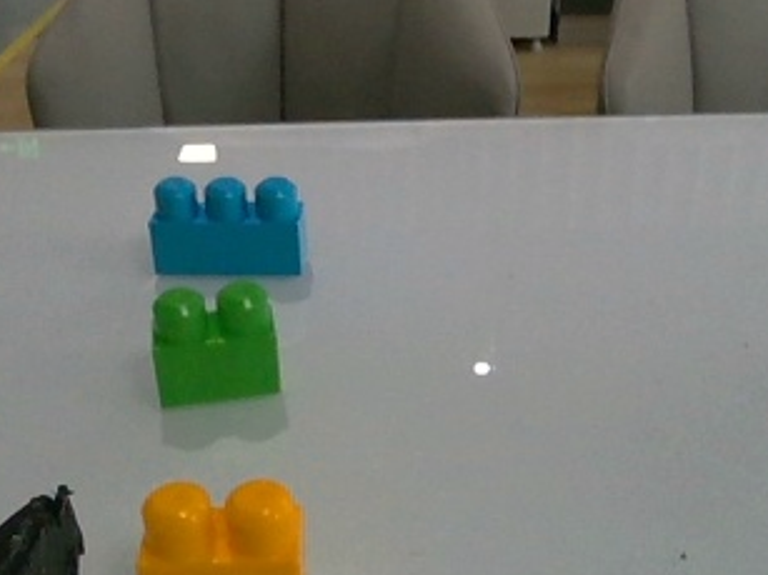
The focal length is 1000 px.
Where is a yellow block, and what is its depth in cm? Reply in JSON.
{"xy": [221, 558], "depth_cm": 37.8}
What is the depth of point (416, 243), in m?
0.685
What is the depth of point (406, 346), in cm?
57.6
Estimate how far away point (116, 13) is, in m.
1.001
